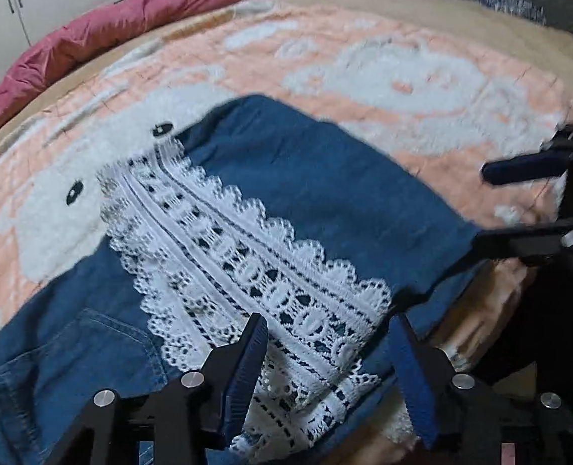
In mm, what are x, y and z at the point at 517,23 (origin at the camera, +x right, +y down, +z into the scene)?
(631, -628, 544)

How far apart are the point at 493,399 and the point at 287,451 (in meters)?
0.080

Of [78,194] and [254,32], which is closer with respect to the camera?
[78,194]

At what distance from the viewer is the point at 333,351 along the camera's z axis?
0.120 metres

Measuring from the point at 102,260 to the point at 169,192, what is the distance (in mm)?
63

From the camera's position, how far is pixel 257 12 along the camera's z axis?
56.6 cm

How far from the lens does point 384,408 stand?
0.129m

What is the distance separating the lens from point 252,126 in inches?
8.94

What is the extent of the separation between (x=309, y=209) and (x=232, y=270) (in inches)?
2.13

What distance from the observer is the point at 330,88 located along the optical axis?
295mm

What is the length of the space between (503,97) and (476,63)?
113 mm

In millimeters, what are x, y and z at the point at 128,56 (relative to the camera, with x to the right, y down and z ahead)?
(-337, -361, 501)

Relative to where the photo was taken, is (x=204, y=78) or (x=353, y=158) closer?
(x=353, y=158)

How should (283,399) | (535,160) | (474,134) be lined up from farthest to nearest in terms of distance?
(474,134), (535,160), (283,399)

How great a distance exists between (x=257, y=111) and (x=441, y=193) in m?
0.154

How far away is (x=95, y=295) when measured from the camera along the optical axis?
0.532ft

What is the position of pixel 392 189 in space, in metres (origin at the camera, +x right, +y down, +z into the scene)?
(0.063, -0.026, 0.176)

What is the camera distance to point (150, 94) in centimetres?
36.8

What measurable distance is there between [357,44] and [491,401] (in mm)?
442

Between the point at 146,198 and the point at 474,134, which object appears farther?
the point at 474,134

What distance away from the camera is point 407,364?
88 mm

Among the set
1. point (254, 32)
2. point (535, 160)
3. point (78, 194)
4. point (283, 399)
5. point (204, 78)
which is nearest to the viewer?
point (283, 399)

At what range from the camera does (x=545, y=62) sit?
13.54 inches
